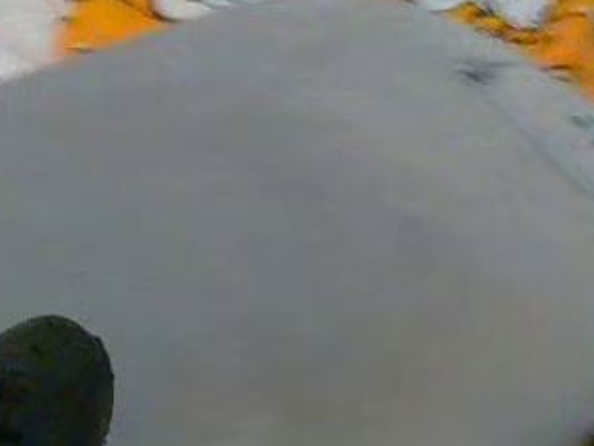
Which one is farther, camera-wise: the spot at pixel (465, 319) or the spot at pixel (427, 48)? Answer in a sentence.
Answer: The spot at pixel (427, 48) is deeper.
Give the depth of the spot at pixel (118, 207) relative to the camera. Tell me briefly.
Answer: Estimated at 19.4 cm.
From the camera's point of view, how much farther is the spot at pixel (112, 109) than the spot at pixel (194, 374)? Tell me briefly.
Answer: Roughly 6.1 cm farther from the camera.
Does the gap between the lens and the spot at pixel (427, 382) exceed 30 cm? Reply YES or NO.
Answer: NO
